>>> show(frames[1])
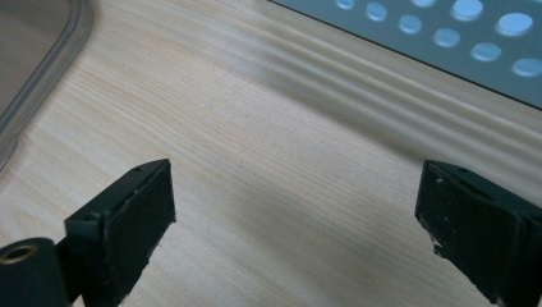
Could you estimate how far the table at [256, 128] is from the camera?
Approximately 13.8cm
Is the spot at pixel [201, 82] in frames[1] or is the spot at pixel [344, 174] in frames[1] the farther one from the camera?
The spot at pixel [201, 82] in frames[1]
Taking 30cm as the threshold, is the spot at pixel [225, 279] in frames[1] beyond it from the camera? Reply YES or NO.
NO
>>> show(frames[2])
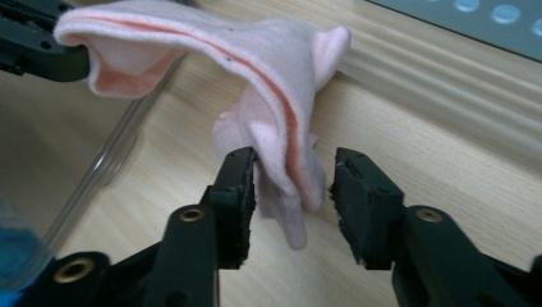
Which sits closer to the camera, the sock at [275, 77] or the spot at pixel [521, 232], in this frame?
The sock at [275, 77]
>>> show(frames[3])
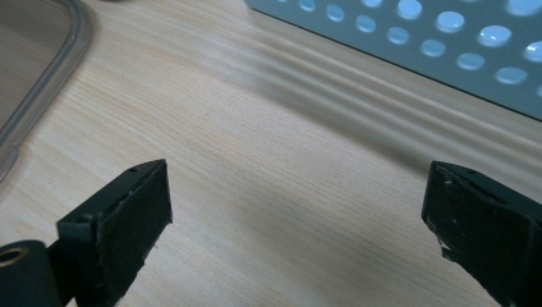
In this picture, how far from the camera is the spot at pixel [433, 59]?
Approximately 12.1cm
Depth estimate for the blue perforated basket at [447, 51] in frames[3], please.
Approximately 11.3cm
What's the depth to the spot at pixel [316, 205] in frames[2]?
Approximately 11.6cm
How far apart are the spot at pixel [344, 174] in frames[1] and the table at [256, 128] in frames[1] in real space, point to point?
Approximately 4.8cm
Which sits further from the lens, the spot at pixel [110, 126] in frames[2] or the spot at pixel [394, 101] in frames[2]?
The spot at pixel [110, 126] in frames[2]
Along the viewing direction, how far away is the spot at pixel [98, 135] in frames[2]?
Approximately 19.2cm
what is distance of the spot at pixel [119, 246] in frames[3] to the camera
Approximately 6.4cm
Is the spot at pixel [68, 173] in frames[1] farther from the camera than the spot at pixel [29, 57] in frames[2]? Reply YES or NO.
YES
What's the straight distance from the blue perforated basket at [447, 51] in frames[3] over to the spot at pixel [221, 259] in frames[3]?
Approximately 13.2cm
